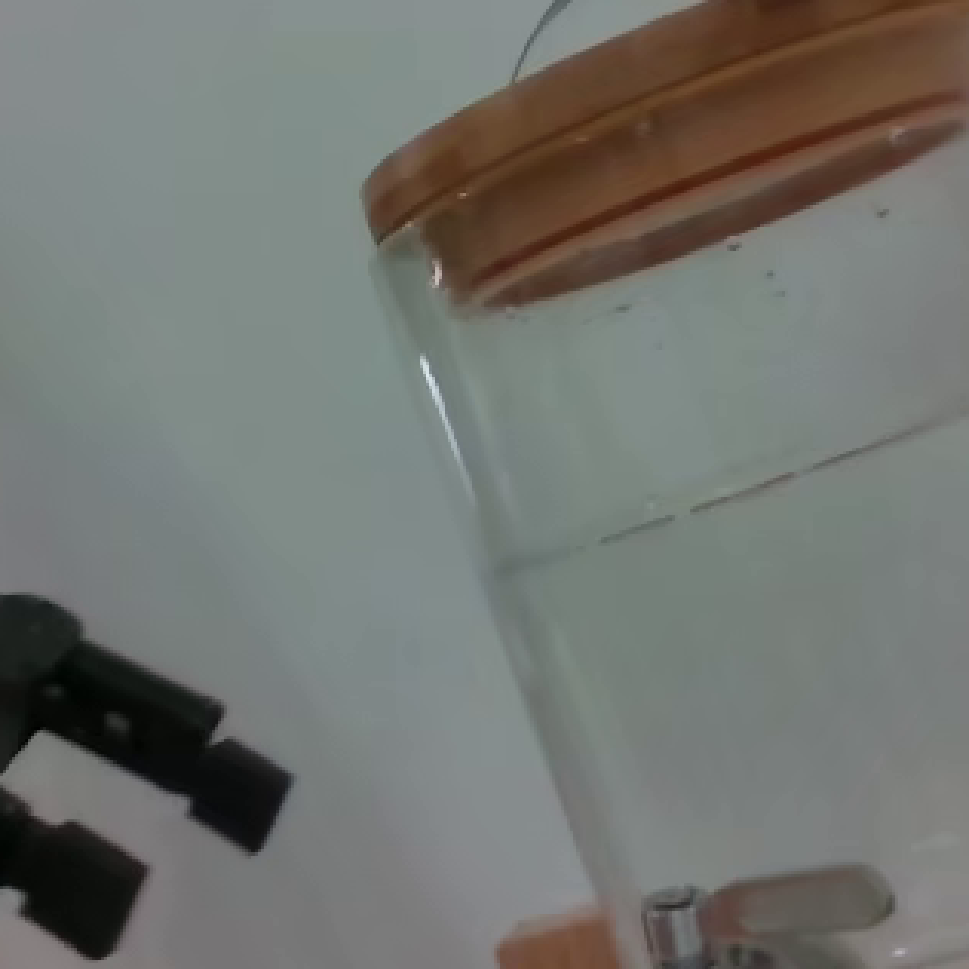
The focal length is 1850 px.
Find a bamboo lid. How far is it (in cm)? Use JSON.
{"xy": [795, 84], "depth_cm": 34.6}
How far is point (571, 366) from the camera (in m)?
0.376
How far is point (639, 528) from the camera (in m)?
0.373
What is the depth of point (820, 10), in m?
0.345
